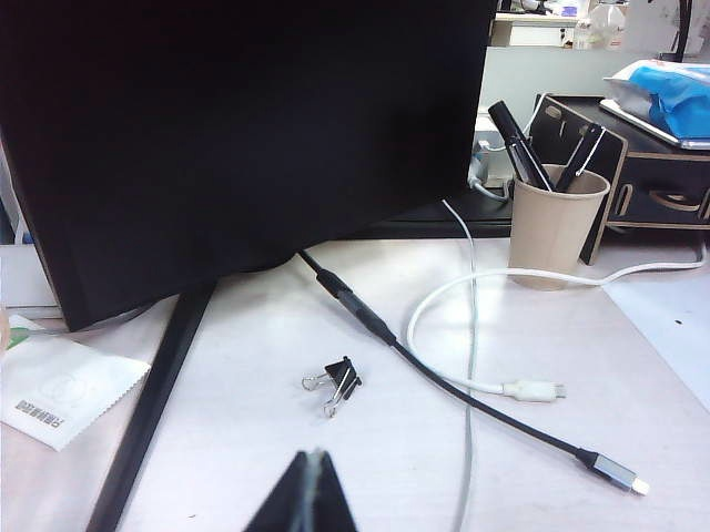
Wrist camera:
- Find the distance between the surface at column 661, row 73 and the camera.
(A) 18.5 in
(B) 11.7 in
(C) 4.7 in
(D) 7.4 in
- A
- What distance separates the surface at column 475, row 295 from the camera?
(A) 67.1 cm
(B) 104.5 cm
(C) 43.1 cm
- C
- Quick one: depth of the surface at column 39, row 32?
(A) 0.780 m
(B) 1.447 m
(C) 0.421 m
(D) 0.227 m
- D
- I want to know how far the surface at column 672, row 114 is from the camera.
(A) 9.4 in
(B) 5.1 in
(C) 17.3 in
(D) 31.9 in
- C
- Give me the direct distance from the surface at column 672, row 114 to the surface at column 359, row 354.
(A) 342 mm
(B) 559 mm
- A
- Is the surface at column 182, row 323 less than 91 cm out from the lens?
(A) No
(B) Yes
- B
